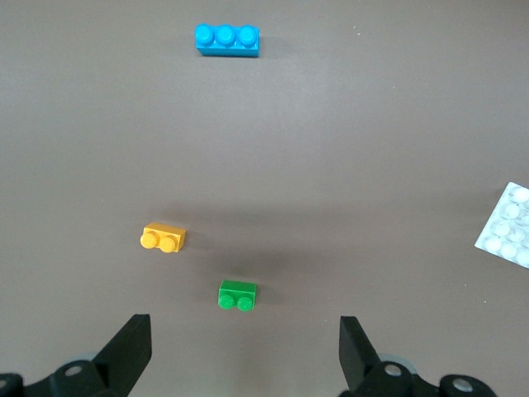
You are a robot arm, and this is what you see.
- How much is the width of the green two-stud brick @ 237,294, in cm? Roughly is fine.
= 6
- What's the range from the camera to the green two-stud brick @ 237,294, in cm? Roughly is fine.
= 55
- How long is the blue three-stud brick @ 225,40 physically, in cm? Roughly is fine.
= 9
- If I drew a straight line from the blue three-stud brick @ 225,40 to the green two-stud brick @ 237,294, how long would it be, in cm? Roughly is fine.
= 40
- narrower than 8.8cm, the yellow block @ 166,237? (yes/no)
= yes
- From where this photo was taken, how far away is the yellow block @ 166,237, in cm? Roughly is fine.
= 52
